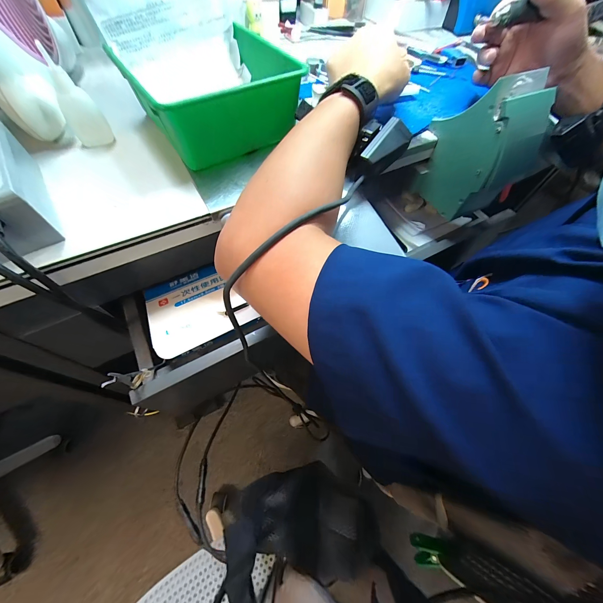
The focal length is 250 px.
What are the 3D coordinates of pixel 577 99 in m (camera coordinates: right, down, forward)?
(0.369, -0.271, 0.340)

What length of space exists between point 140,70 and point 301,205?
0.987 ft

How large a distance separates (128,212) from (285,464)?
87.4 centimetres

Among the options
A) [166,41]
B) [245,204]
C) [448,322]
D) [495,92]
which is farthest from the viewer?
[166,41]

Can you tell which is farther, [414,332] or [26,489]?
[26,489]

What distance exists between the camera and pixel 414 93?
0.369 m

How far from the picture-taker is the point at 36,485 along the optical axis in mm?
749

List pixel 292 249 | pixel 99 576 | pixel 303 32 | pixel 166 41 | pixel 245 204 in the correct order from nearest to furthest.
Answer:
pixel 292 249 → pixel 245 204 → pixel 166 41 → pixel 303 32 → pixel 99 576

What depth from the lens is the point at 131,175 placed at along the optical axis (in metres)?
0.273

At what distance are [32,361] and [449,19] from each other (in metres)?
0.936

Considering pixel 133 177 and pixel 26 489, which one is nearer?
pixel 133 177

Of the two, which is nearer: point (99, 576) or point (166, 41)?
point (166, 41)

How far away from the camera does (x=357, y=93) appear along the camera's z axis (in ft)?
0.776

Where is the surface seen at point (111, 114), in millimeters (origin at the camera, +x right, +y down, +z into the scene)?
(-240, -236, 319)

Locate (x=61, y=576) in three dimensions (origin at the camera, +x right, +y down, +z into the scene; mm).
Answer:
(-641, 733, 675)

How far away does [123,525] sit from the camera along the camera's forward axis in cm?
72.8

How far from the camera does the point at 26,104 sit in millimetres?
251

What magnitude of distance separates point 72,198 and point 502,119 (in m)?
0.456

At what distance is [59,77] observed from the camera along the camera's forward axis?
241 millimetres

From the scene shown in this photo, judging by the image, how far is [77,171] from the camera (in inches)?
10.92

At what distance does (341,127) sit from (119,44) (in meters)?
0.271

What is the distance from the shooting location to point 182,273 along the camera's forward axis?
0.323m

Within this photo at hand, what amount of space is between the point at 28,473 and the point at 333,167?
1178 millimetres
